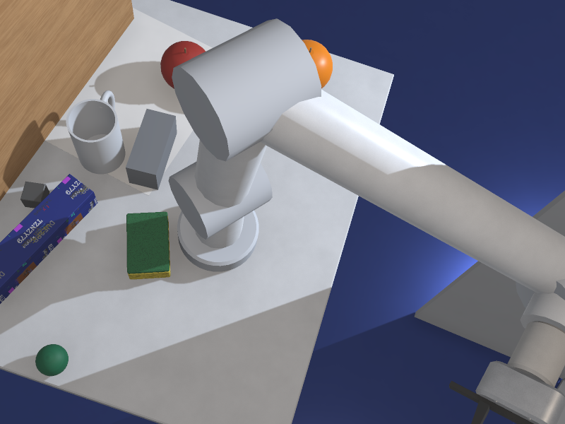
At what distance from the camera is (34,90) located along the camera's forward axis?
0.87 m

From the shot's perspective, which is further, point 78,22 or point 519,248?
point 78,22

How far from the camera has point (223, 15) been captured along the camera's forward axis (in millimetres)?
1876

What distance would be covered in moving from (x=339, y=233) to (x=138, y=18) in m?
0.48

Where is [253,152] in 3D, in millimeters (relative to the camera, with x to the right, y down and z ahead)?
(-27, -56, 607)

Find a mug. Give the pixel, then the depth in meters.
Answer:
(96, 126), 0.952 meters

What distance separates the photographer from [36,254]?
0.87m

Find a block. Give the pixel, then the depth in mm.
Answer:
[34, 193], 901 mm

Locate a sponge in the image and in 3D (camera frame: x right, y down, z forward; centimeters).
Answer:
(147, 245), at (-18.3, 4.6, 88.5)

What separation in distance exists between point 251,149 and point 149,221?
34.7 cm

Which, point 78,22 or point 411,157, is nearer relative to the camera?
point 411,157

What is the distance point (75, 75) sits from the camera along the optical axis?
0.96m

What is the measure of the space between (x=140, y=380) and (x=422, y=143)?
3.837 ft

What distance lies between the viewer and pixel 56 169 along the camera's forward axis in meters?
0.95

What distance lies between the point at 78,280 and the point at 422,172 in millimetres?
523

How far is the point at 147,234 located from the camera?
891 millimetres

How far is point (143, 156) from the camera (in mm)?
916

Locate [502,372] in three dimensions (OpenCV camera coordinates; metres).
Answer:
(0.223, 0.162, 0.658)

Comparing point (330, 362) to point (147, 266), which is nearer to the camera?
point (147, 266)

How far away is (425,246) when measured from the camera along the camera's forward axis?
1.67 meters
